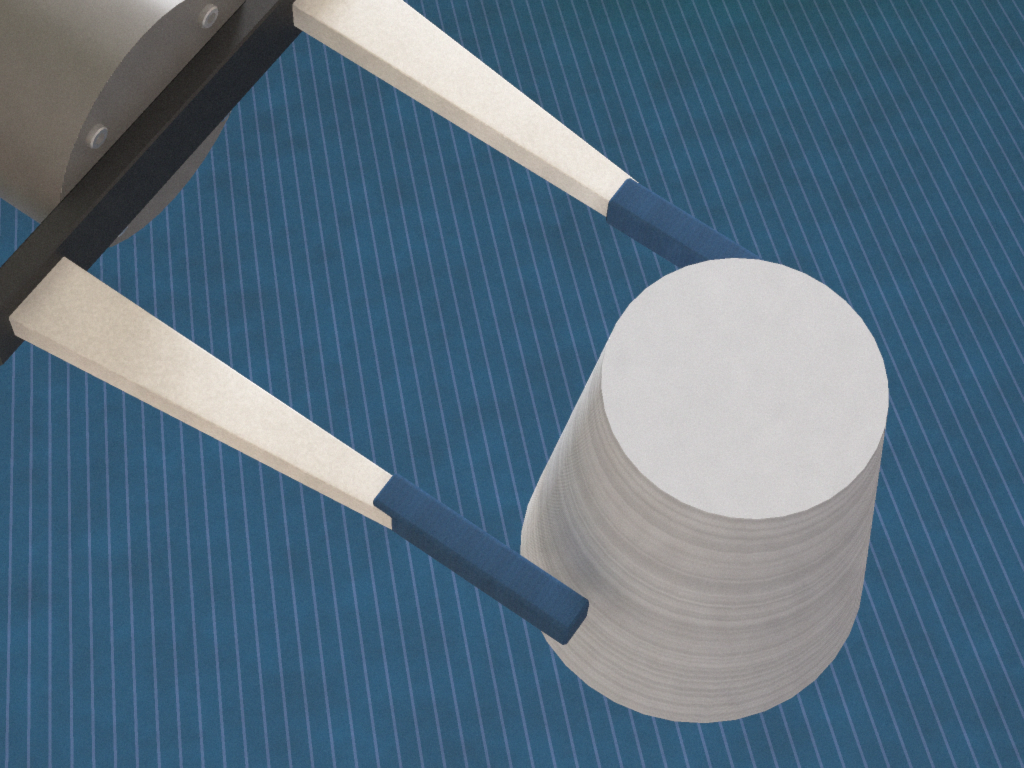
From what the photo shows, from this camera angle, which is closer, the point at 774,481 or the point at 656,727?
the point at 774,481

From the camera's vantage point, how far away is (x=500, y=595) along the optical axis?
1.323ft

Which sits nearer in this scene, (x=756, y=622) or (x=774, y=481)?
(x=774, y=481)

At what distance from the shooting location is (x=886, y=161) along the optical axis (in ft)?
7.524

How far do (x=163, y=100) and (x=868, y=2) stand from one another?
2167 millimetres

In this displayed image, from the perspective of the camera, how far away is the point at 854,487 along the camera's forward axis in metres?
0.376

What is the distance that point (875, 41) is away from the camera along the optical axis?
2.458m

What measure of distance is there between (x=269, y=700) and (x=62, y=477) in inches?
13.04

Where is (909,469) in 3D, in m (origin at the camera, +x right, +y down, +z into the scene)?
(0.350, 0.075, 1.957)

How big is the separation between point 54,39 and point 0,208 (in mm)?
1908

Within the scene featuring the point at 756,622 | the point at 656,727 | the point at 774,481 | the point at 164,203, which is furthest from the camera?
the point at 656,727

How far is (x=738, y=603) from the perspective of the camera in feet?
1.293

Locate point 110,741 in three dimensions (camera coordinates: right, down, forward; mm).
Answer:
(-316, 282, 1752)

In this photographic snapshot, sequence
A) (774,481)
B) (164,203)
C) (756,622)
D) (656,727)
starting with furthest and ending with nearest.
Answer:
(656,727) > (164,203) > (756,622) > (774,481)

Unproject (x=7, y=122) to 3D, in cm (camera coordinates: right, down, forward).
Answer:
(-9.6, -5.0, 42.3)

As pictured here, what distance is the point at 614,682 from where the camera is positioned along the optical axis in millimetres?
432

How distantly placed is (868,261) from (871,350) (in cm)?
181.7

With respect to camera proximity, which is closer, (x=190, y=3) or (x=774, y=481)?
(x=774, y=481)

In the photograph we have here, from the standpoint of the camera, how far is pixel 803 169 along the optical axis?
2287 mm

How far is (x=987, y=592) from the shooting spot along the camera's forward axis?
184.6 centimetres

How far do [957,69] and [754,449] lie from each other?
2117 mm

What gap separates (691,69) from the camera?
2.427 m
